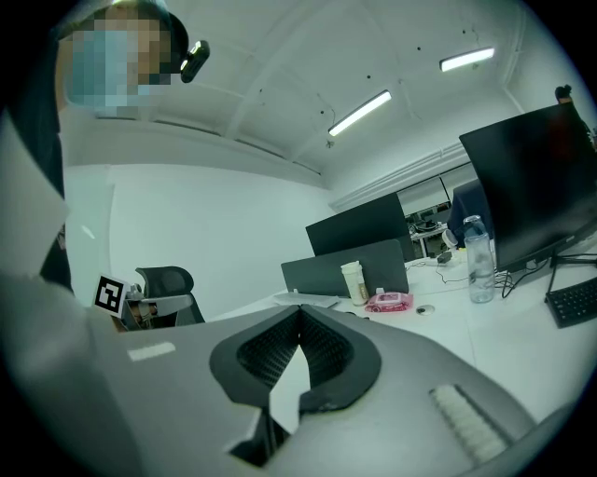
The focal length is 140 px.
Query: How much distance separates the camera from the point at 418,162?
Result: about 2020 mm
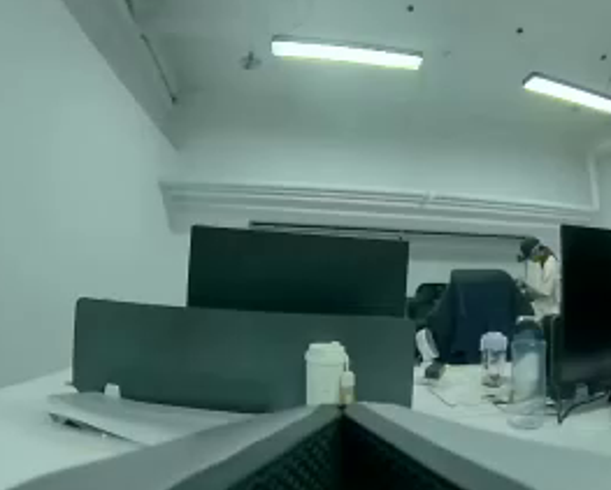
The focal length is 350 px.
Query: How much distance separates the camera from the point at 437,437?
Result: about 78 mm
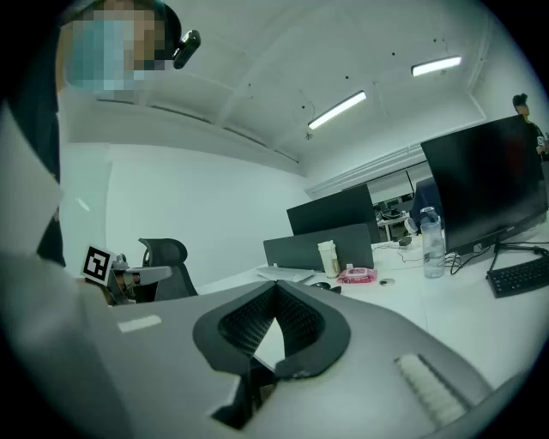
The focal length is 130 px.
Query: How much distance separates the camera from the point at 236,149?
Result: about 2441 mm
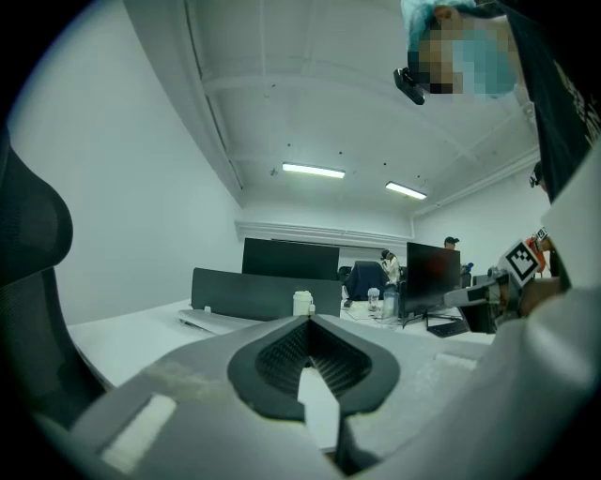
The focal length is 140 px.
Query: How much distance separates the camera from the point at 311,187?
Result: about 3644 mm
